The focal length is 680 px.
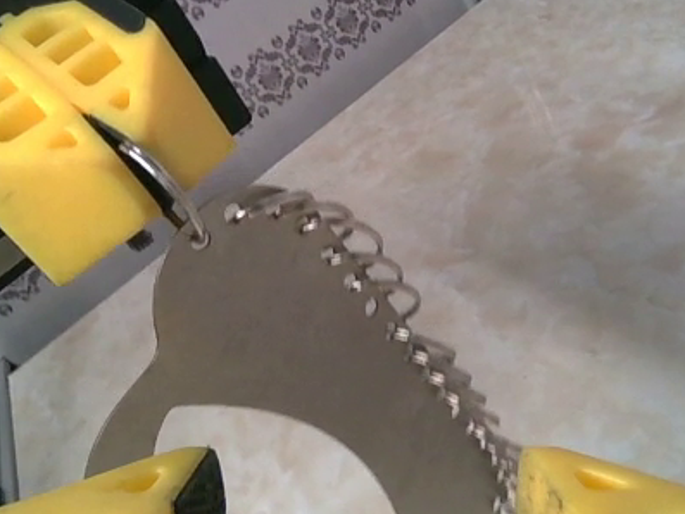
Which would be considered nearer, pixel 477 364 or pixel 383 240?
pixel 477 364

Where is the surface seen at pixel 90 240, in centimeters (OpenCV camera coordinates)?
(-4.8, -0.3, 13.1)

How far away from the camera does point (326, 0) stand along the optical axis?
793mm

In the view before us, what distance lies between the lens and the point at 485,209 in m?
0.509

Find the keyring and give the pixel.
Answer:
[370, 240]

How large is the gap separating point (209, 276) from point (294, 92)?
70.3 cm

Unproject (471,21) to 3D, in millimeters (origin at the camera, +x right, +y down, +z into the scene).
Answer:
(155, -283, 797)

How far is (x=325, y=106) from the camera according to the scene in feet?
2.735

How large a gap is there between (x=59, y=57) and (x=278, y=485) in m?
0.322

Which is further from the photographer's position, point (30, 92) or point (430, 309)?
point (430, 309)

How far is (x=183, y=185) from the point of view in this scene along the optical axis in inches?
5.07

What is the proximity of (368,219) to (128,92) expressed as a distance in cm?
45.9

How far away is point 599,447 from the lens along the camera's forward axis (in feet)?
1.064

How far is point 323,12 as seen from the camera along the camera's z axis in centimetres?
79.6

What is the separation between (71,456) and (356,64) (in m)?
0.542

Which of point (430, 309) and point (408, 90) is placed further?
point (408, 90)

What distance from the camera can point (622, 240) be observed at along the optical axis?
0.413 meters

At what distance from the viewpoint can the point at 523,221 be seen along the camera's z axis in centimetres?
47.6
